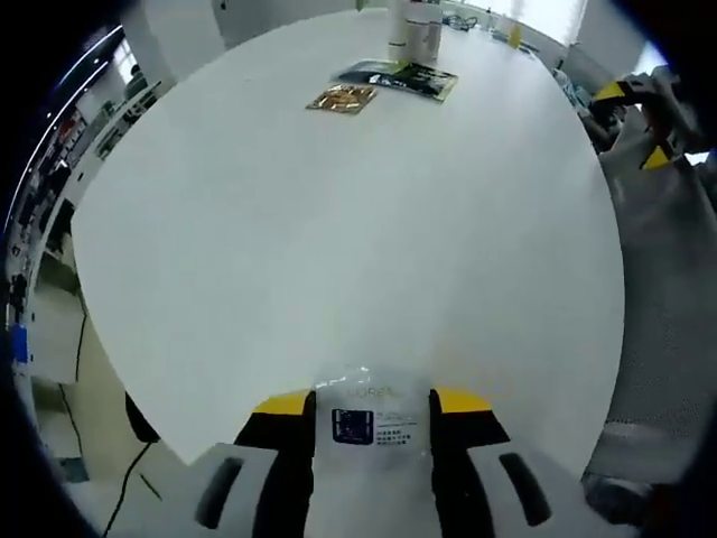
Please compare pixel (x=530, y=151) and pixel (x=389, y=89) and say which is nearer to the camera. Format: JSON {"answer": "pixel (x=530, y=151)"}
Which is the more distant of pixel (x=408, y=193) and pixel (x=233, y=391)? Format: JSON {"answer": "pixel (x=408, y=193)"}
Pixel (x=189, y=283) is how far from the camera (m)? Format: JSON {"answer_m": 0.138}
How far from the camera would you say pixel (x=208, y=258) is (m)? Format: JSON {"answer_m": 0.144}
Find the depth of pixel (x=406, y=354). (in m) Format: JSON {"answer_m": 0.123}
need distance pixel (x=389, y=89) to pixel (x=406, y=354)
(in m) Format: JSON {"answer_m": 0.283}
